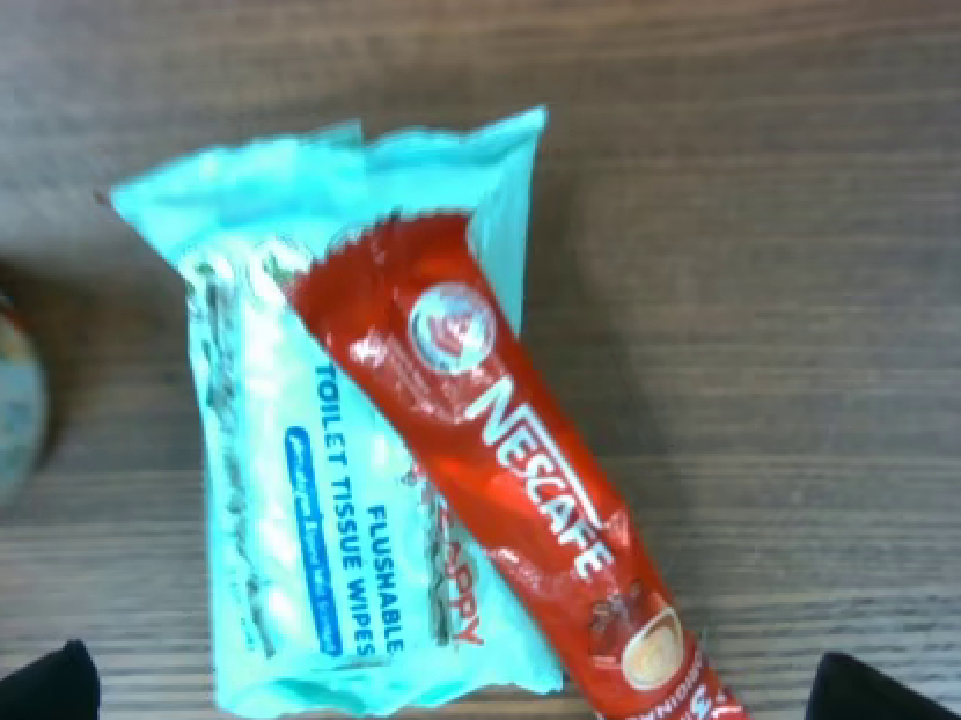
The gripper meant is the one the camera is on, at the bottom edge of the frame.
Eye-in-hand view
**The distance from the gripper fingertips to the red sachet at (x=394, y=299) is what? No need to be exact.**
0.06 meters

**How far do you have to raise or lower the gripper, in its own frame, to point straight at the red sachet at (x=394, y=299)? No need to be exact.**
up by 0.04 meters

